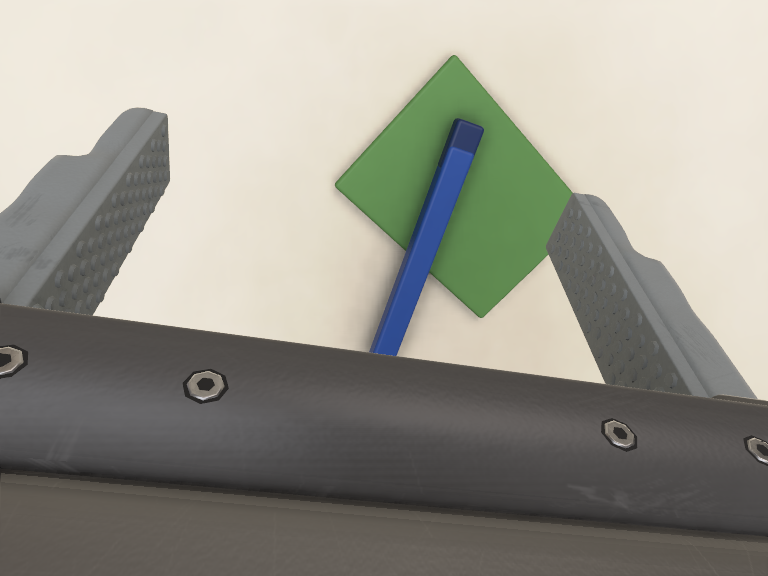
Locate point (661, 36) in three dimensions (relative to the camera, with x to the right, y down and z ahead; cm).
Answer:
(13.1, -11.9, 25.3)

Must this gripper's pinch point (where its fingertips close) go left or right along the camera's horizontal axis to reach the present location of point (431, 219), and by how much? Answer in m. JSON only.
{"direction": "right", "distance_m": 0.025}

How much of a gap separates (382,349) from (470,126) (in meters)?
0.118

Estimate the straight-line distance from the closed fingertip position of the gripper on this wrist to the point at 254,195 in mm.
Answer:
115

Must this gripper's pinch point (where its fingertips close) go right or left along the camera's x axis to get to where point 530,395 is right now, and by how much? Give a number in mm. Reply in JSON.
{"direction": "right", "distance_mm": 21}

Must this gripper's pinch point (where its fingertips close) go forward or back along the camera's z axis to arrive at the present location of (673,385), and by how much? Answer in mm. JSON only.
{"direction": "back", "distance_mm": 49}

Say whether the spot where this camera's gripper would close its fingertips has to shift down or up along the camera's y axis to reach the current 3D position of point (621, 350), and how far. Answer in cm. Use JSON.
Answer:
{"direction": "down", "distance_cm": 4.2}

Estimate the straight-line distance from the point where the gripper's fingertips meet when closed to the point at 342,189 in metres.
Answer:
0.104

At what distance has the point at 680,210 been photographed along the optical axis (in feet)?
0.959

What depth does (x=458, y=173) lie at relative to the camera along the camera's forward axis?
0.812 feet

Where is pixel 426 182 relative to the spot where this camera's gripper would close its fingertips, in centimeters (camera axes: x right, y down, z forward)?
(2.3, -2.2, 10.7)

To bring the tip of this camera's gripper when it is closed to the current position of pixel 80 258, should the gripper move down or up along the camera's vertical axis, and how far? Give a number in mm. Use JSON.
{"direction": "down", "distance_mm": 23}

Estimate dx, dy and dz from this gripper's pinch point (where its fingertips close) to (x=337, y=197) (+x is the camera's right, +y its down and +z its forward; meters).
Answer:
(-0.020, -0.015, 0.106)

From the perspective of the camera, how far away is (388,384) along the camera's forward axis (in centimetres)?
6.5

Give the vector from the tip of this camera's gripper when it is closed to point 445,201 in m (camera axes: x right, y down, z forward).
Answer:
(0.031, -0.012, 0.102)

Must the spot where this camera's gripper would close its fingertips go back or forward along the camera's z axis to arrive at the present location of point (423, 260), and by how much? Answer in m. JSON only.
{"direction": "forward", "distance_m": 0.111}

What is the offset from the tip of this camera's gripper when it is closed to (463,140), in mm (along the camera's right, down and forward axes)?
(39, -38, 93)

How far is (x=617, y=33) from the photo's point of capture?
249 mm
